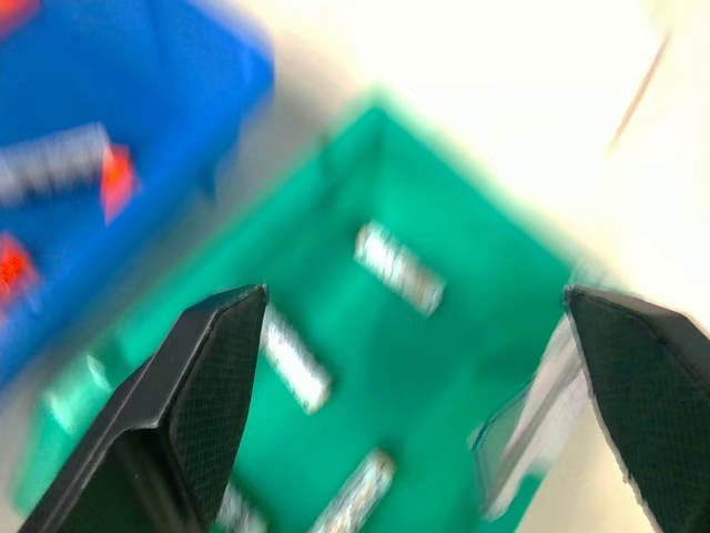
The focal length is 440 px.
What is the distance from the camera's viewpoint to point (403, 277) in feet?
0.706

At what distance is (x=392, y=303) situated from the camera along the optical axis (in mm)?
214

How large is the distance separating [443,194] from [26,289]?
17.3 centimetres

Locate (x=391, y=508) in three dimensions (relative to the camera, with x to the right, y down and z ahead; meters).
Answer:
(0.018, 0.101, 0.183)

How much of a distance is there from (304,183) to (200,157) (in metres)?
0.045

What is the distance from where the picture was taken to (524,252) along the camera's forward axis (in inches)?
6.81

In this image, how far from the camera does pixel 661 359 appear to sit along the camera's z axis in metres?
0.068

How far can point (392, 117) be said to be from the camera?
0.175 meters

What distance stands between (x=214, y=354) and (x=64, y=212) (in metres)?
0.159

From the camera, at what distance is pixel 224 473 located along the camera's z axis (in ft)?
0.232

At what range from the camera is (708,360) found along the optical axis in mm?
62

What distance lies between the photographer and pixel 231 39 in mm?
179

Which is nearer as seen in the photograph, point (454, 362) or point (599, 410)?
point (599, 410)

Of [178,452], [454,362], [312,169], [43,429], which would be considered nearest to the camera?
[178,452]

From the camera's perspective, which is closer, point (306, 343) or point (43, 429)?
point (43, 429)

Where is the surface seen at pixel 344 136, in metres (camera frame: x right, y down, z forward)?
(-0.002, -0.050, 0.168)

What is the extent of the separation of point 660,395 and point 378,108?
139 mm

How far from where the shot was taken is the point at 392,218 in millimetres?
207

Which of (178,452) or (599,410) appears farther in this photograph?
(599,410)

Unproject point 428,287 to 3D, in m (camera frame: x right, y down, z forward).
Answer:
(0.039, 0.010, 0.213)

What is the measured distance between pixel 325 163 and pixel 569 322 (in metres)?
0.101

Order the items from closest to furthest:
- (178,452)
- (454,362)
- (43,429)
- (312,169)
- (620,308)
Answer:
(178,452) → (620,308) → (43,429) → (312,169) → (454,362)
